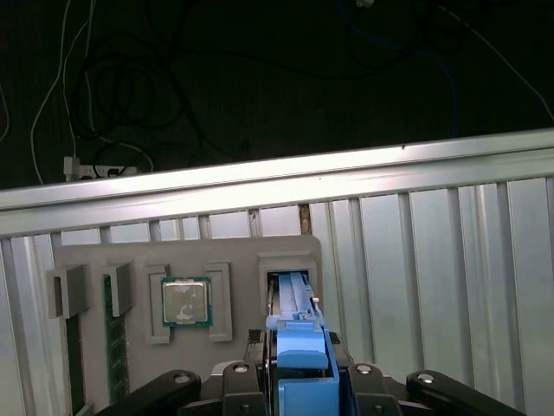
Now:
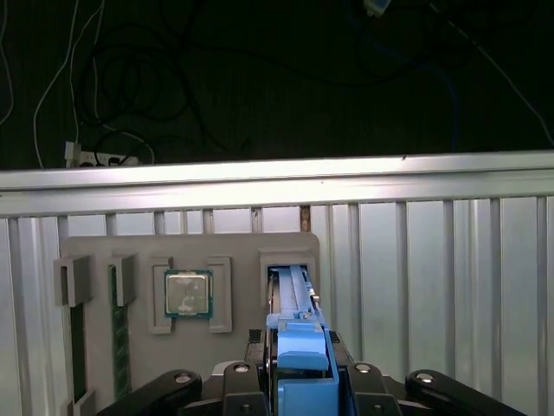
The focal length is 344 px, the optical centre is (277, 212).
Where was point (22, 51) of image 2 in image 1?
[15, 70]
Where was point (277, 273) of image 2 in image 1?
[277, 278]
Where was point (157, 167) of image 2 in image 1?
[151, 175]
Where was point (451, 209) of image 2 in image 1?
[456, 196]
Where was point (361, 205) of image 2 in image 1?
[362, 200]
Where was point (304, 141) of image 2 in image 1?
[302, 139]
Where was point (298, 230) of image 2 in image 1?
[298, 232]
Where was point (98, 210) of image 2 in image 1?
[92, 223]
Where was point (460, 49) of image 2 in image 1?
[453, 34]
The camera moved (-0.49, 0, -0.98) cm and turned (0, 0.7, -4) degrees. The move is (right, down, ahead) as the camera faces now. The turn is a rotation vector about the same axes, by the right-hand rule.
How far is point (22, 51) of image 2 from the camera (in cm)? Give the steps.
In image 1: (15, 70)
Lens distortion: small
Without the rotation = (15, 70) rotated by (0, -0.7, 4) degrees = (19, 50)
Disparity in x = 19 - 22 = -3 px, too small to triangulate
Depth: about 109.0 cm
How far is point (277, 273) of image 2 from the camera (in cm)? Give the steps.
In image 1: (277, 278)
Lens distortion: small
Without the rotation = (277, 278) rotated by (0, -0.7, 4) degrees = (268, 278)
Disparity in x = 268 - 277 = -9 px, too small to triangulate
Depth: about 22.6 cm
